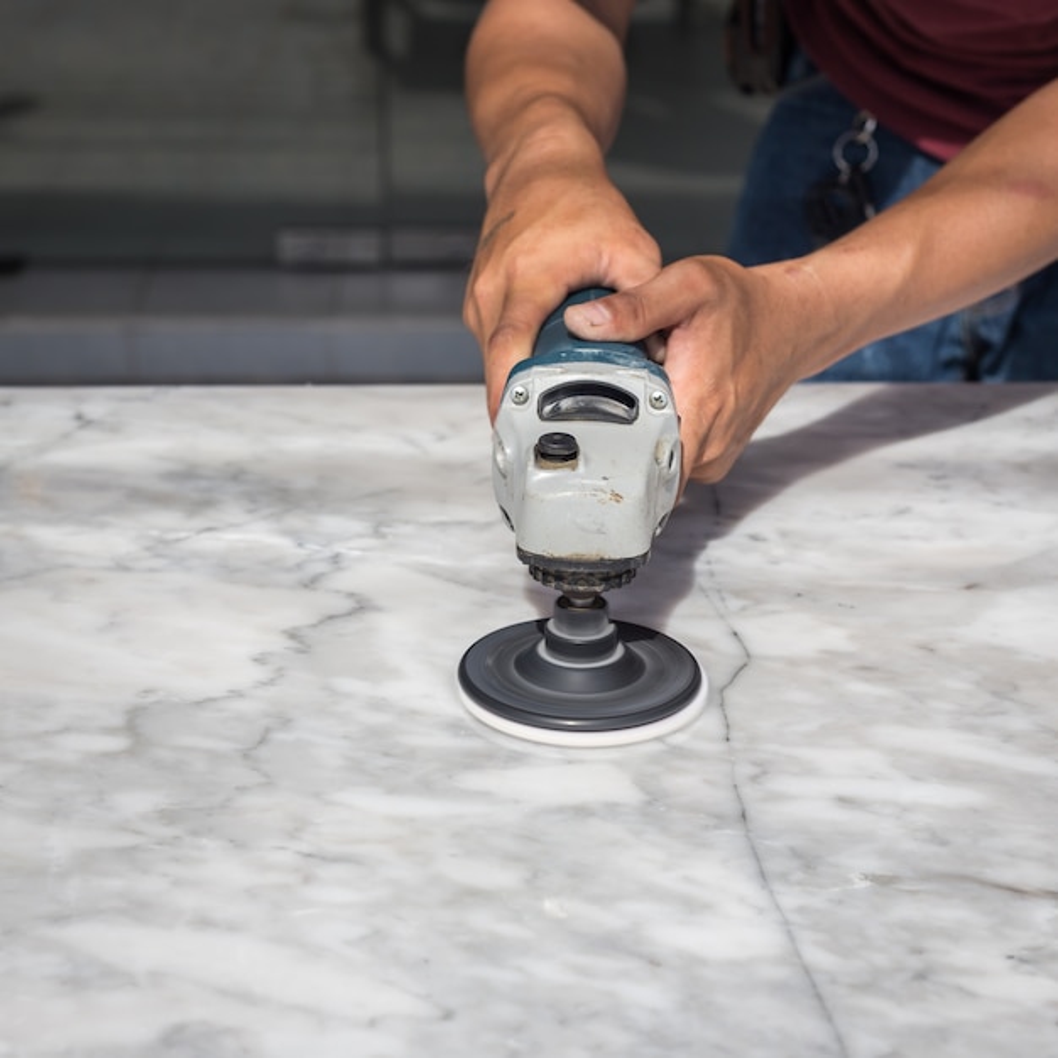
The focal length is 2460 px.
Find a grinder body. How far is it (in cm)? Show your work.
Position in the image: (587, 458)
Edges: (587, 590), (590, 289)
Size in pixels = √((590 - 587)² + (590 - 289)²) = 301 px
Real size ≈ 12.2 cm
Depth = focal length · real size / size in pixels = 2460 · 12.2 / 301 = 99.7 cm
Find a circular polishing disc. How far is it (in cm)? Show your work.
Position in the image: (582, 688)
Edges: (460, 683), (705, 692)
Size in pixels = √((705 - 460)² + (692 - 683)²) = 245 px
Real size ≈ 10.4 cm
Depth = focal length · real size / size in pixels = 2460 · 10.4 / 245 = 104.4 cm
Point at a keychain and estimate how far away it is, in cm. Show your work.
Position in the image: (847, 183)
Edges: (822, 244), (871, 114)
Size in pixels = √((871 - 822)² + (244 - 114)²) = 139 px
Real size ≈ 8.8 cm
Depth = focal length · real size / size in pixels = 2460 · 8.8 / 139 = 155.7 cm
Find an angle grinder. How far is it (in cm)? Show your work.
Position in the image: (583, 548)
Edges: (580, 744), (587, 291)
Size in pixels = √((587 - 580)² + (744 - 291)²) = 453 px
Real size ≈ 18.6 cm
Depth = focal length · real size / size in pixels = 2460 · 18.6 / 453 = 101.0 cm
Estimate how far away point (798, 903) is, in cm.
91.7
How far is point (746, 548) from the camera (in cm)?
121.1
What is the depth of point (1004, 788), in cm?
98.9
